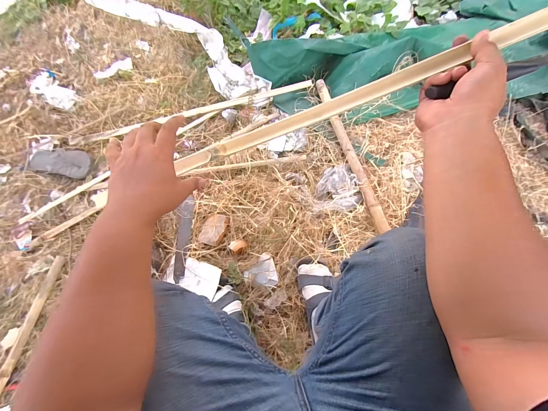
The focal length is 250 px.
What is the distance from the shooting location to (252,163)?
0.849 metres

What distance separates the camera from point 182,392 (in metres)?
0.299

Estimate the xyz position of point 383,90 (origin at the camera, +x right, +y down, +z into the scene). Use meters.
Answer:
(0.165, -0.173, 0.375)

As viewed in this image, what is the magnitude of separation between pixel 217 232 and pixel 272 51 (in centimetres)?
73.1

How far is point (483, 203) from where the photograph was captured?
9.58 inches

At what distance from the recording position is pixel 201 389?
1.011ft

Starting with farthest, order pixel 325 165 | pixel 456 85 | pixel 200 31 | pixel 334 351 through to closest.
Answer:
1. pixel 200 31
2. pixel 325 165
3. pixel 334 351
4. pixel 456 85

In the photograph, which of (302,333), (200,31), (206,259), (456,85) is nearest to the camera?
(456,85)

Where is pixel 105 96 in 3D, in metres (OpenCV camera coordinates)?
(-0.690, -0.447, 1.014)

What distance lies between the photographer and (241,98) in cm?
96.1

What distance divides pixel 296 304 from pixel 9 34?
6.276ft

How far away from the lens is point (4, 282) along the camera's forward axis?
2.519ft

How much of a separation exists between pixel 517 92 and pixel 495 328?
107.2cm

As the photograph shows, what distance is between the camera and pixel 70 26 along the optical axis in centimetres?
117.2

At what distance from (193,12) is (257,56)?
40.5cm

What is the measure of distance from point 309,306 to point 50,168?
3.375 feet

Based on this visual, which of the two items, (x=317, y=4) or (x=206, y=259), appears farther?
(x=317, y=4)

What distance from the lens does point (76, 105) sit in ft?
3.322

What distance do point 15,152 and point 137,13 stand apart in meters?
0.770

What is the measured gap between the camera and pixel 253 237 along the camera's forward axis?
757 mm

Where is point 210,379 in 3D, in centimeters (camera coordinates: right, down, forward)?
(-8.2, 22.3, 31.8)

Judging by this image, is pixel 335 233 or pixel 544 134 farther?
pixel 544 134

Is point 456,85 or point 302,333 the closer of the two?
point 456,85
